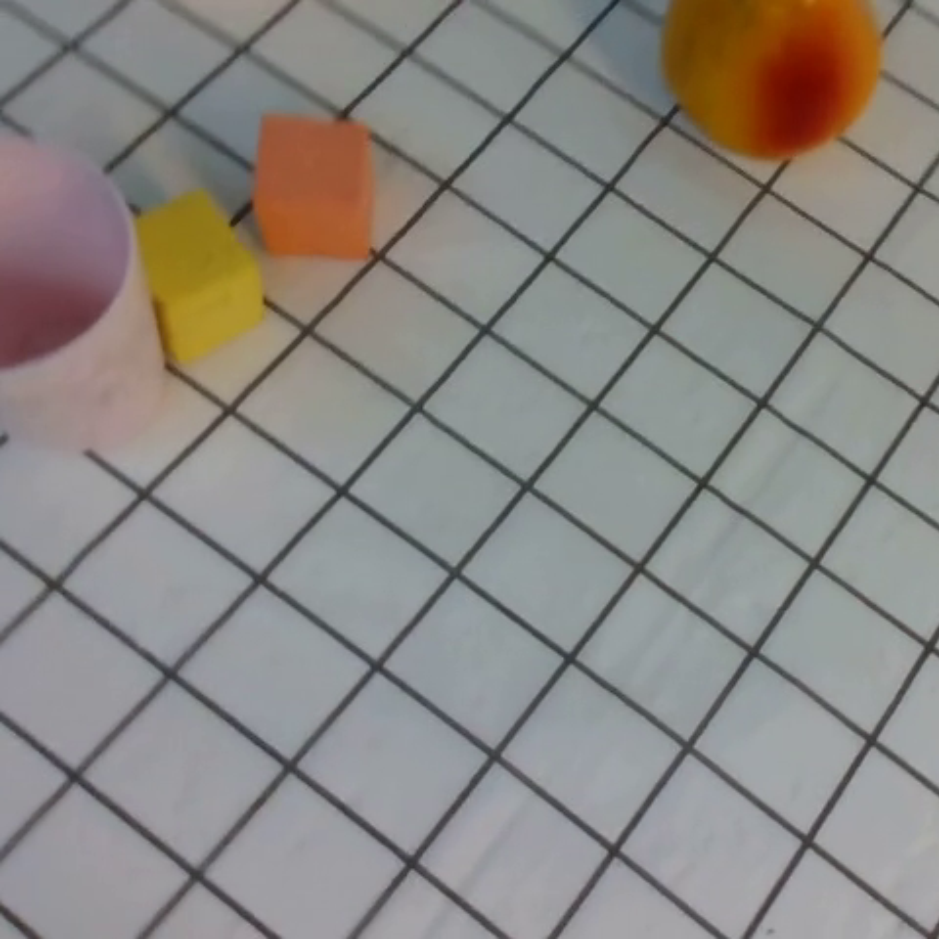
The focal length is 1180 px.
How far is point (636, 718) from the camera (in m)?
0.400
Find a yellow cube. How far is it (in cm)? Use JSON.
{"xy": [202, 272], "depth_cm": 39.6}
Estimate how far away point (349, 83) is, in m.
0.463
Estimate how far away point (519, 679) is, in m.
0.398
